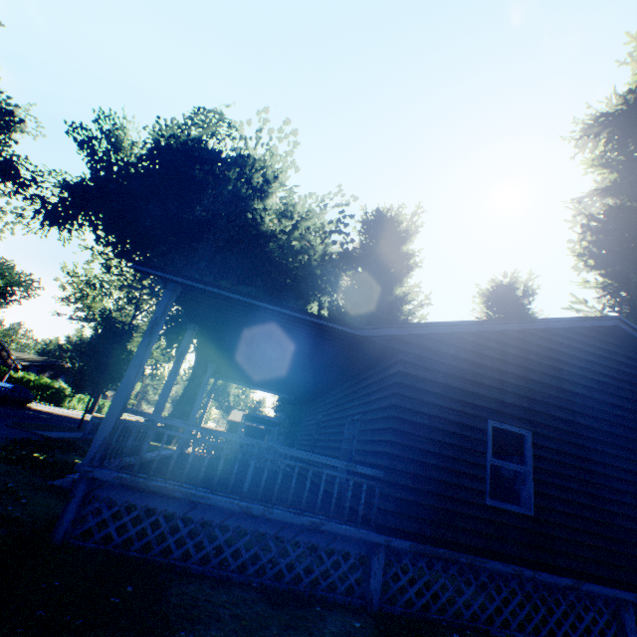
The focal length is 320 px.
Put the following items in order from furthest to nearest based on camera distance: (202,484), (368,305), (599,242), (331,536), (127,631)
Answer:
(368,305) > (599,242) > (202,484) > (331,536) > (127,631)

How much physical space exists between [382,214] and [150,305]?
3963cm

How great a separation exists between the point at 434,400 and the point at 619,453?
177 inches

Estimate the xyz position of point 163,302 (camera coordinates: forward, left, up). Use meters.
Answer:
(6.20, 3.01, 0.32)

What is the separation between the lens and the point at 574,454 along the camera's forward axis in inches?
269

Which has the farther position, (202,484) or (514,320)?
(514,320)

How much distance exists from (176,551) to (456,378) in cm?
602

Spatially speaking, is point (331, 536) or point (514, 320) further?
point (514, 320)

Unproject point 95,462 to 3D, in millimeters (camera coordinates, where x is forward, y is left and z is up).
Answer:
(5094, 3574, -2300)

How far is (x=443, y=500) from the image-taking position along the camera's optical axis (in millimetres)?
5969

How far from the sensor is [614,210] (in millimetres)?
13188

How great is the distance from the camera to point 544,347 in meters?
7.66

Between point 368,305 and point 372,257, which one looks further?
point 372,257

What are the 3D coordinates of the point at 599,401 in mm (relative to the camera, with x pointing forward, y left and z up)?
(7441, -6569, -1942)

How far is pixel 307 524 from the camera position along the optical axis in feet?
17.4

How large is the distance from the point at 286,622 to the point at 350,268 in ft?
61.3

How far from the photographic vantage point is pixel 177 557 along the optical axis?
4.96 metres

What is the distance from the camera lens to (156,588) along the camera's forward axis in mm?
4184

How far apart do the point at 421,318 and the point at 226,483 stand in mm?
17296

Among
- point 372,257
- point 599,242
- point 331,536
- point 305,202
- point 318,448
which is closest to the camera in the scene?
point 331,536

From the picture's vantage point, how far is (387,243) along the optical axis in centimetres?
2364

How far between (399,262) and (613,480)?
1649cm

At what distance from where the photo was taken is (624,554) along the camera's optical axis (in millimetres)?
6305
